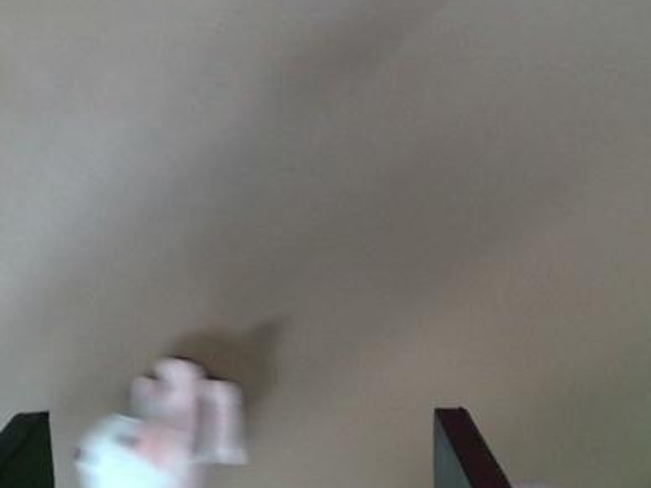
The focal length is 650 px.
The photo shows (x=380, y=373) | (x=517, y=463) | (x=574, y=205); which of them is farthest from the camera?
(x=517, y=463)

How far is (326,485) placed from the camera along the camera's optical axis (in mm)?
826

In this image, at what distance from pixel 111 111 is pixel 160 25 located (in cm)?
9.7

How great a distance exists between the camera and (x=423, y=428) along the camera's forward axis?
763 mm

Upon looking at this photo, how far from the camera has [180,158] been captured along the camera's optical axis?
23.76 inches

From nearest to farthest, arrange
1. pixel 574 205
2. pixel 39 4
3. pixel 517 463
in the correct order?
pixel 39 4 → pixel 574 205 → pixel 517 463

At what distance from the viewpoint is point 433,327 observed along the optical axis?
68.7 cm

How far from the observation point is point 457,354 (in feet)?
2.303

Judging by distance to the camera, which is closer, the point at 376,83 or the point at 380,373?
the point at 376,83

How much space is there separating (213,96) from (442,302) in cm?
30.5

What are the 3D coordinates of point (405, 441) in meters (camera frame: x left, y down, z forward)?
(-0.090, 0.226, 0.777)

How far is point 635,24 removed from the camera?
513mm

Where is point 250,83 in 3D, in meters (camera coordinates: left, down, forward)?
(0.066, -0.142, 0.560)

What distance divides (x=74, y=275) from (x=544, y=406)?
20.67 inches

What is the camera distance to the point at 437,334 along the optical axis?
0.691 m

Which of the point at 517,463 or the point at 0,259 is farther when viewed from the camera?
the point at 517,463

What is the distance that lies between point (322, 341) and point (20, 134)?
0.372 meters

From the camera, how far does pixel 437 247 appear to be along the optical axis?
0.635 m

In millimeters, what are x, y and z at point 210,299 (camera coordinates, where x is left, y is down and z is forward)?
(122, 58, 690)

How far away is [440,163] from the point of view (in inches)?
23.17

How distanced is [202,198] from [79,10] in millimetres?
204

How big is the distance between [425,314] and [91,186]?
1.179ft

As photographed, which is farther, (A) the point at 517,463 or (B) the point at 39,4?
(A) the point at 517,463
